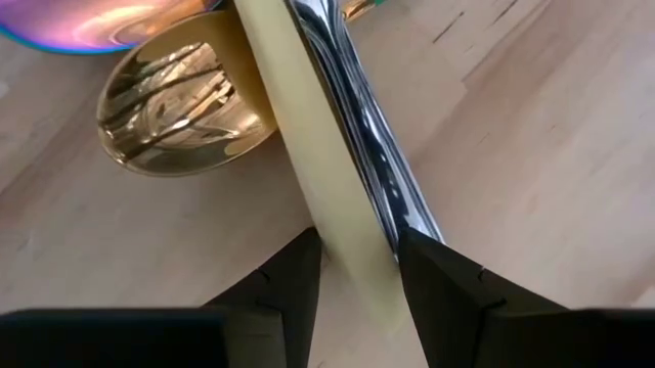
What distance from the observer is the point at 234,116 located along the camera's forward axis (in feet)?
0.257

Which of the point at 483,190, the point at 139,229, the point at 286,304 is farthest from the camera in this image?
the point at 483,190

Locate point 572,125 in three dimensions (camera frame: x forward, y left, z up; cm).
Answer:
(10.9, -8.1, 2.1)

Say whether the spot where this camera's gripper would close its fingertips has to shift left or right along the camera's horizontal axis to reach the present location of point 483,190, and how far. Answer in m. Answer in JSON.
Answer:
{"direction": "right", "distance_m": 0.040}

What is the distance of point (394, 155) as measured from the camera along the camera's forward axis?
9.5 cm

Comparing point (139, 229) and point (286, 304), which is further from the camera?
point (139, 229)

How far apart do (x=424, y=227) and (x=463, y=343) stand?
42mm

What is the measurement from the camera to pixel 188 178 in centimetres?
8.5

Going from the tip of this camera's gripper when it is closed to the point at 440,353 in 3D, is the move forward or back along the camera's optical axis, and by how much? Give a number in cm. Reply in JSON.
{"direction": "back", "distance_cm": 3.4}

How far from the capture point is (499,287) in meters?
0.066

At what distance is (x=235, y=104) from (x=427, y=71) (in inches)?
2.10

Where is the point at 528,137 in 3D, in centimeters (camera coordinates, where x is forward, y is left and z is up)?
(10.6, -6.4, 1.6)

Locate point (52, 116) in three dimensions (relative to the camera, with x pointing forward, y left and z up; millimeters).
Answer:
(74, 63, 16)

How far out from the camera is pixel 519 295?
0.062m

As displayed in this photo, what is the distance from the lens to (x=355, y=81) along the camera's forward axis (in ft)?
0.285

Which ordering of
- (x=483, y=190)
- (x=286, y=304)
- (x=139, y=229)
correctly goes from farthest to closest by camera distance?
(x=483, y=190) → (x=139, y=229) → (x=286, y=304)

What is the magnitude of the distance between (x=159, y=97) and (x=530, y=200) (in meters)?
0.116

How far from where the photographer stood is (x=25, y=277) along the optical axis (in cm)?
8.1

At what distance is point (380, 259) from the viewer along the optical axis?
0.334 ft

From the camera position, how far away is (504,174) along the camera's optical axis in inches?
4.23

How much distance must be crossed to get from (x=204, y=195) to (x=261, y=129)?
0.024m

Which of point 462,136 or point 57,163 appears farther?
point 462,136

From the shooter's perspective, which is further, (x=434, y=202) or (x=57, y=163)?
(x=434, y=202)

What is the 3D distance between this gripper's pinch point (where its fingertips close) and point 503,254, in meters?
0.051

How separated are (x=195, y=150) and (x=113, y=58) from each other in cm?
2.8

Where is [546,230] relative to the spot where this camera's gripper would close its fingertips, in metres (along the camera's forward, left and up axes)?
(0.008, -0.067, 0.004)

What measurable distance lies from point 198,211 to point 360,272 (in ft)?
0.166
